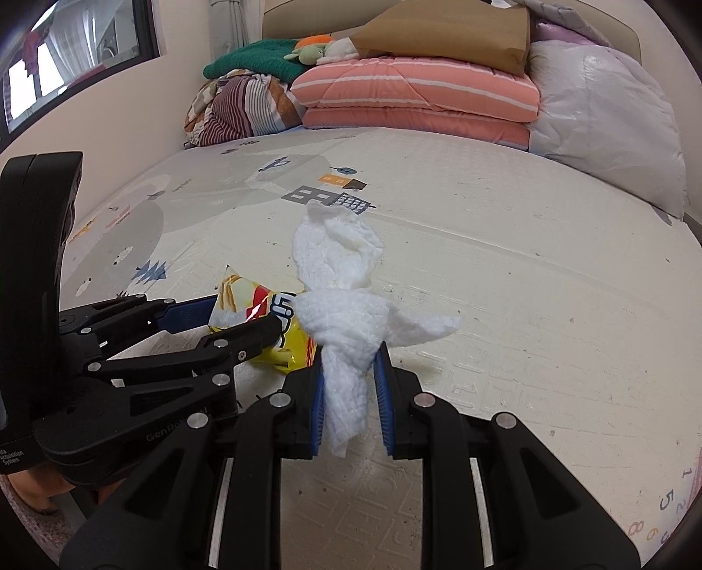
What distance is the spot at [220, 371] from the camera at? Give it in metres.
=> 0.097 metres from the camera.
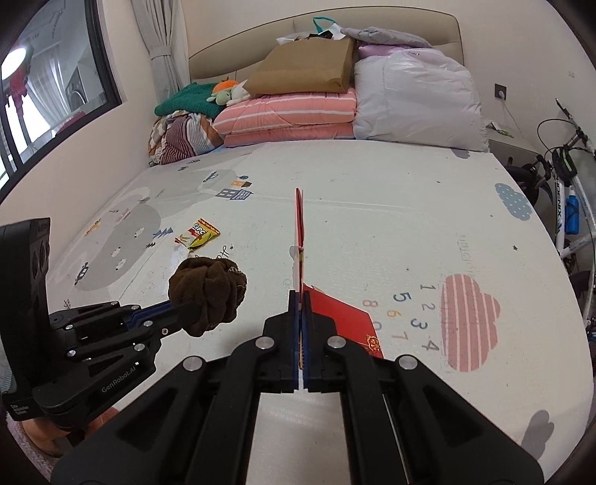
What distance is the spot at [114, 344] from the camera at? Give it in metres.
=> 0.090 metres from the camera.
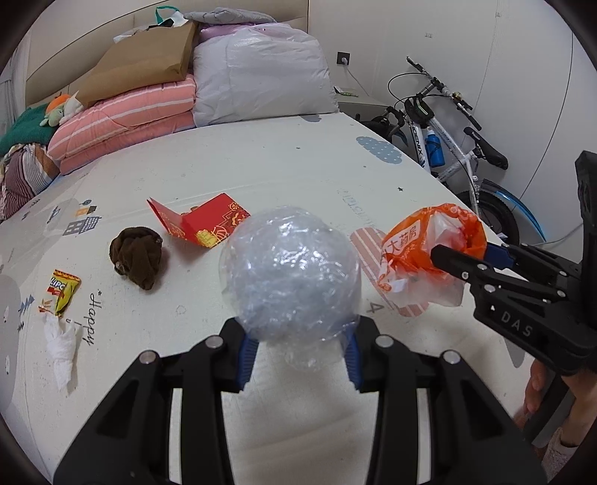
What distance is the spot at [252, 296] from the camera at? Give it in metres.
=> 0.086 metres from the camera.
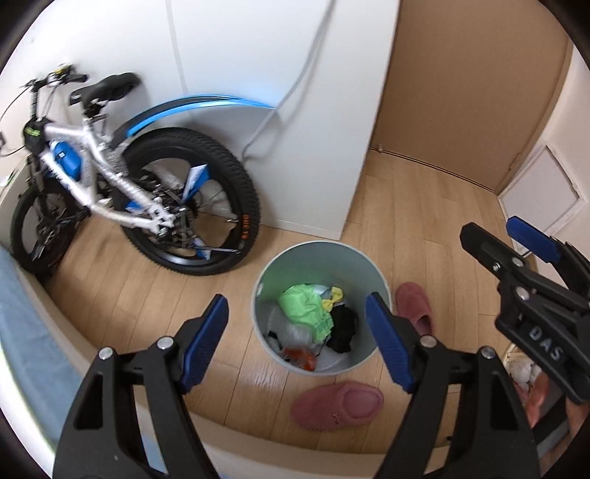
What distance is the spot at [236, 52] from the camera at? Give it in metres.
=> 0.290 metres from the camera.
